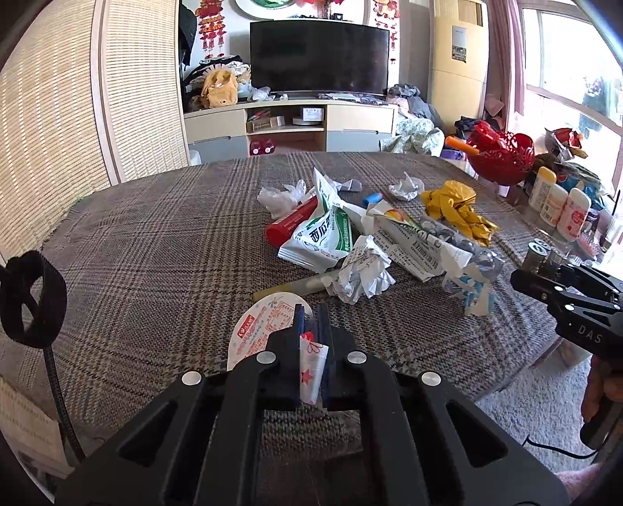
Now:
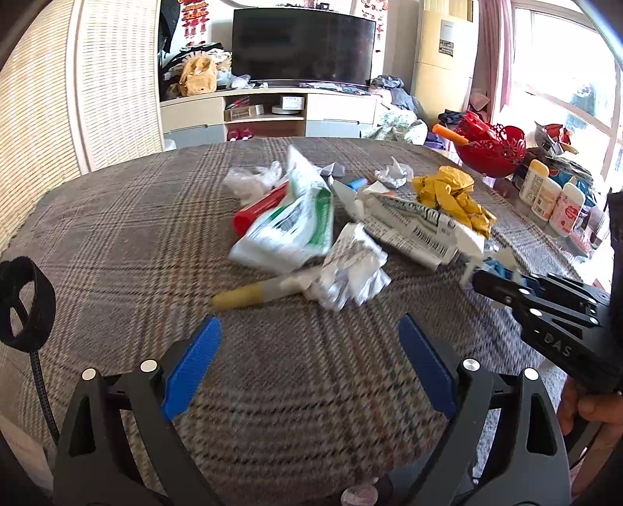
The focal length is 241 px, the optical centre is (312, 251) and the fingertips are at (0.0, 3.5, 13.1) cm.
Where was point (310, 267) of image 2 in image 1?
[332, 270]
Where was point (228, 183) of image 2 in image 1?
[260, 200]
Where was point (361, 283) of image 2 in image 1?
[369, 282]
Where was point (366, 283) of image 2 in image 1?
[374, 282]
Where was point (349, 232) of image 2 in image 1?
[361, 242]
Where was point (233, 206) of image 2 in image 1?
[264, 219]
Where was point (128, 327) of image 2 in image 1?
[176, 319]
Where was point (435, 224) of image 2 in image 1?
[426, 243]
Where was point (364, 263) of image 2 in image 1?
[372, 267]
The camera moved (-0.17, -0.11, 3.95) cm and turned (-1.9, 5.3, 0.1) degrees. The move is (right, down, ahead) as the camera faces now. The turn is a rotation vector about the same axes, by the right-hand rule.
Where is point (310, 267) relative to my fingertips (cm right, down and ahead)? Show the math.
In image 1: (332, 270)
Lens distortion: small
With the camera's turn undone = (332, 270) rotated by (1.9, -5.3, -0.1) degrees = (310, 262)
Shift in y = 262 - 267 = -5 px, too small to triangulate
Depth ≈ 16.2 cm
Right of the camera = (x - centre x) · depth / focal length = (310 - 312) · 16.2 / 241 = -0.1 cm
Down from the camera = (y - centre y) · depth / focal length = (267 - 251) · 16.2 / 241 = 1.1 cm
Offset = (right, down, depth) - fingertips = (-0.1, 1.1, 16.2) - (0.0, 3.5, 13.1) = (-0.1, -2.4, 3.1) cm
If I closed now, would that point be between the fingertips? no
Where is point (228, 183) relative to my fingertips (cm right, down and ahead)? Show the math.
In image 1: (260, 200)
Lens distortion: small
With the camera's turn undone = (260, 200) rotated by (1.9, -5.3, -0.1) degrees = (236, 190)
Shift in x = 236 - 228 = 8 px, too small to triangulate
Depth ≈ 20.7 cm
Right of the camera ≈ -7.7 cm
Down from the camera ≈ -6.2 cm
Offset = (right, down, depth) - fingertips = (-7.7, -6.2, 20.7) - (0.0, 3.5, 13.1) = (-7.7, -9.7, 7.6) cm
If I closed now, would that point be between the fingertips? no
